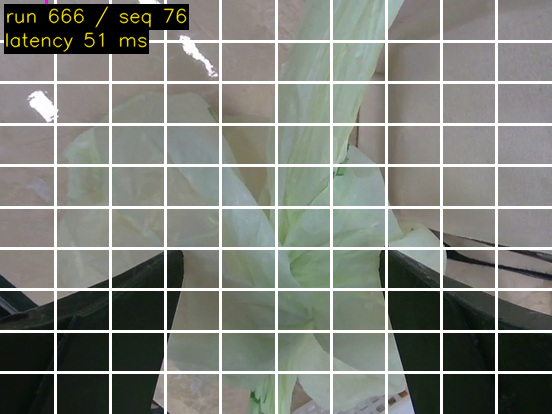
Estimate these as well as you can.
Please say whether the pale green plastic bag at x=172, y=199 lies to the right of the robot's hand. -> no
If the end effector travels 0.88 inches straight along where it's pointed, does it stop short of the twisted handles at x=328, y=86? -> yes
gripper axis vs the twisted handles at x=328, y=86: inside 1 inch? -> no
